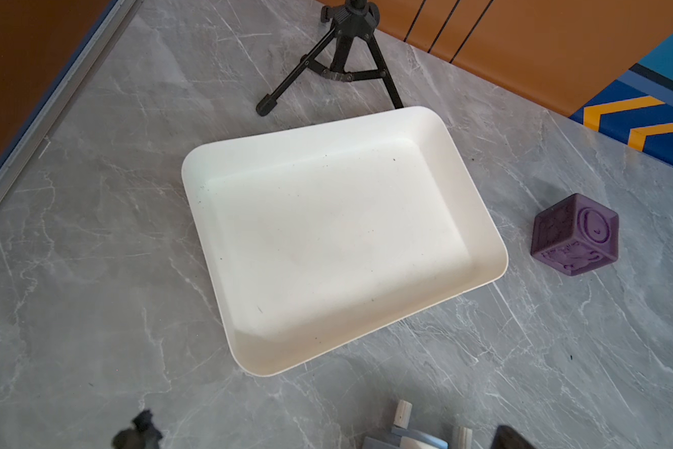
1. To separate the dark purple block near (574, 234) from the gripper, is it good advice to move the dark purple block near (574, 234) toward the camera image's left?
No
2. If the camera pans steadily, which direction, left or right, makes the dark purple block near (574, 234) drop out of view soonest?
Left
